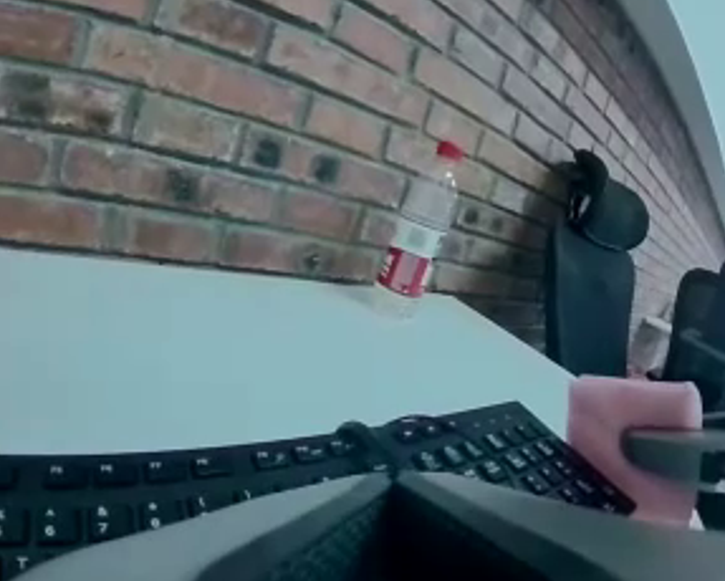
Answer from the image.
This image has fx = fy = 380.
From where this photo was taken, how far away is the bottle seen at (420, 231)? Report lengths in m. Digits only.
0.44
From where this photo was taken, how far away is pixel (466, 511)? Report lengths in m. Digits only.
0.08
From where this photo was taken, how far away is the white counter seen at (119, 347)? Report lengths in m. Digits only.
0.25
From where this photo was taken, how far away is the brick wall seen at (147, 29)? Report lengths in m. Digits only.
0.31
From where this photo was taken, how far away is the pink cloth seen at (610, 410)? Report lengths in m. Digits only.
0.24
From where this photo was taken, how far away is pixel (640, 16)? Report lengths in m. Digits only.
0.57
